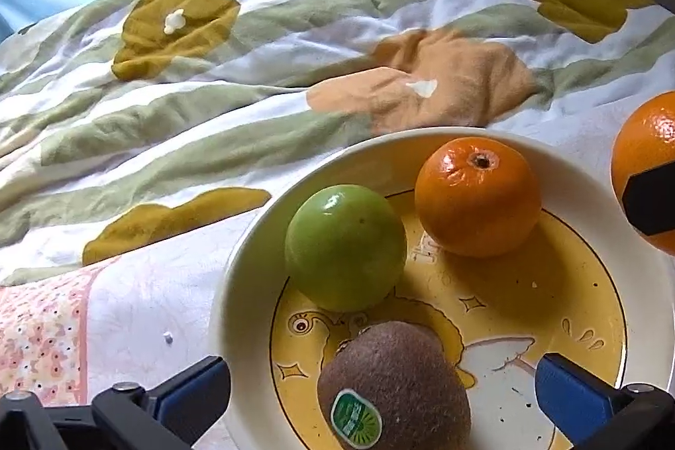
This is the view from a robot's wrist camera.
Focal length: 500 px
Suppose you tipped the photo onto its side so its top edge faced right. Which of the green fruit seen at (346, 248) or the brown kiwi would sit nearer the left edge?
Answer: the brown kiwi
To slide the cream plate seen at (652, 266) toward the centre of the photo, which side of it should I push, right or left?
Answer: right
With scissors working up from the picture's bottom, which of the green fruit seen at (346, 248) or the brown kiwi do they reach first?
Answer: the brown kiwi
